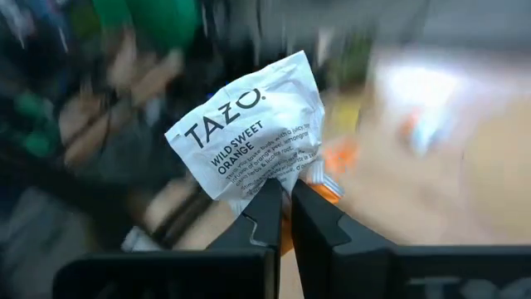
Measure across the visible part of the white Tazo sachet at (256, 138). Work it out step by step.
Real span ≈ 6.0 cm
Endpoints: (188, 169), (323, 109)
Apparent span = √((323 - 188)² + (169 - 109)²) = 148 px
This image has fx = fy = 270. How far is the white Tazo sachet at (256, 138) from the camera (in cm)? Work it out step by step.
Depth = focal length · real span / apparent span = 270 · 6.0 / 148 = 10.9 cm
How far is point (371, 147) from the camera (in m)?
0.537
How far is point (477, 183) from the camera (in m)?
0.403
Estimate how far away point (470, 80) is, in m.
0.529
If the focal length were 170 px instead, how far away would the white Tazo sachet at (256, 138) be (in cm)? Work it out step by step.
Depth = focal length · real span / apparent span = 170 · 6.0 / 148 = 6.9 cm
